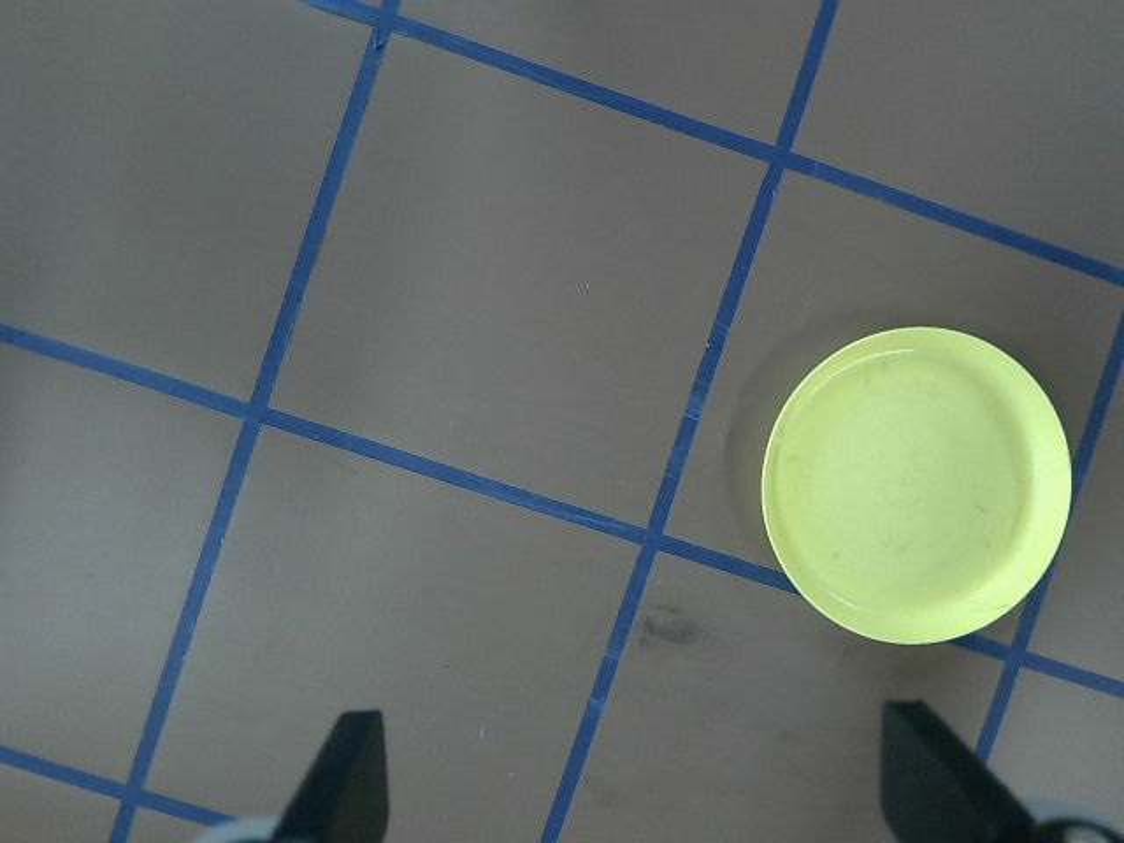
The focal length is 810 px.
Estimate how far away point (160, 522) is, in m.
0.471
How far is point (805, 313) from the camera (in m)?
0.481
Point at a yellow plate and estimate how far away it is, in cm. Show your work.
Pixel: (915, 478)
Edges: (916, 327), (916, 641)
Span in pixels = 641 - 327 = 314 px
True span ≈ 18.5 cm
Depth = focal length · true span / span in pixels = 810 · 18.5 / 314 = 47.7 cm
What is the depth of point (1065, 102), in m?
0.483
